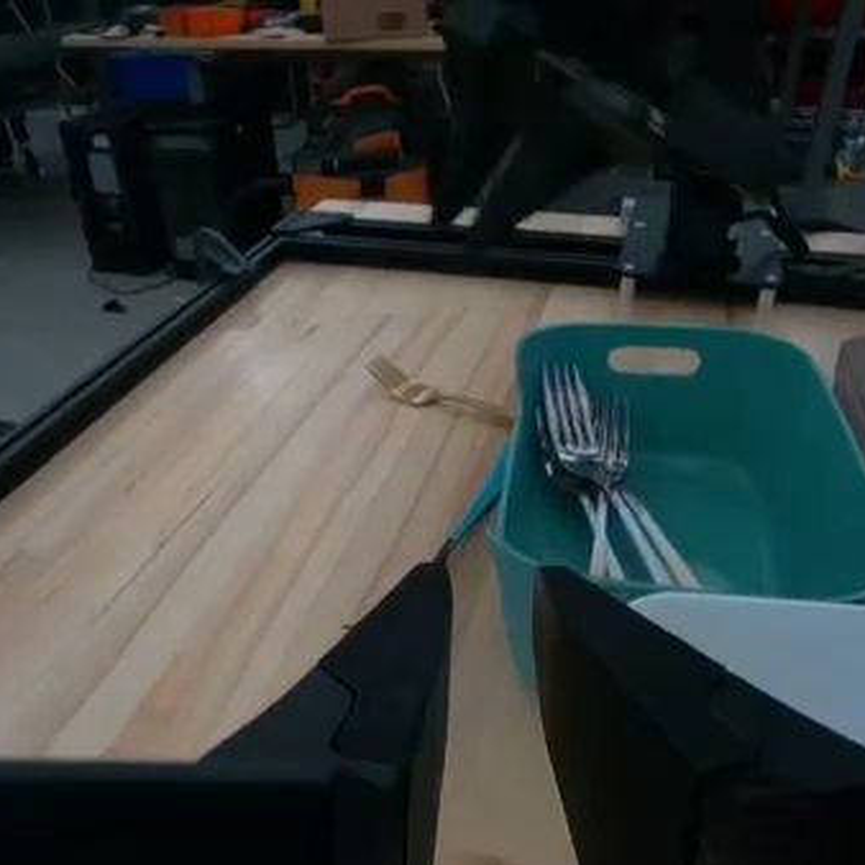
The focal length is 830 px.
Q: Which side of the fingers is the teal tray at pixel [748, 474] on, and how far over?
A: 163 mm to the right.
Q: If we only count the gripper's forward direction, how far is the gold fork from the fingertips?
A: 436 mm.
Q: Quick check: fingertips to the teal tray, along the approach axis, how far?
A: 325 mm.
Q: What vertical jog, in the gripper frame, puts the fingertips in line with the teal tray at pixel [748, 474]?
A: 101 mm down.
